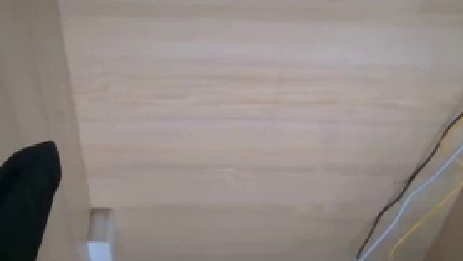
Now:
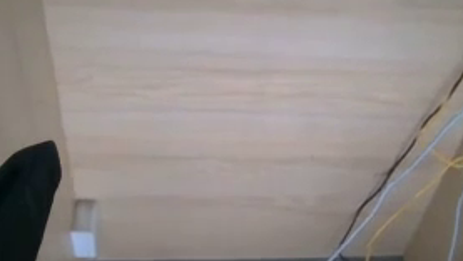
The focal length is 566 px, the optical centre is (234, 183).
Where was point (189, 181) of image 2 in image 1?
[207, 190]
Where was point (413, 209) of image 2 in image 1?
[434, 217]
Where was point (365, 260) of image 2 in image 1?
out of view
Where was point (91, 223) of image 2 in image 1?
[107, 232]
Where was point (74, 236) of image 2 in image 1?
[90, 246]
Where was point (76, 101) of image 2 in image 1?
[93, 111]
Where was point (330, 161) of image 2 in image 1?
[349, 169]
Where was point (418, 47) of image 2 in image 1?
[441, 54]
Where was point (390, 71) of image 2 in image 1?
[412, 77]
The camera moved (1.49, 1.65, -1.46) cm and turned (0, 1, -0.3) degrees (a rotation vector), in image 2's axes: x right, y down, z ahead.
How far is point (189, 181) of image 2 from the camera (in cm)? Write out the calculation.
Same point in image 1: (207, 190)
Lens distortion: small
Without the rotation = (207, 190) rotated by (0, -1, 0.3) degrees = (197, 190)
Disparity in y = 190 - 181 = 9 px, too small to triangulate
Depth: about 104.8 cm
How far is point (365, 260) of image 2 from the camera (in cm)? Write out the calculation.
Same point in image 1: out of view, so can't triangulate
Depth: about 127.5 cm
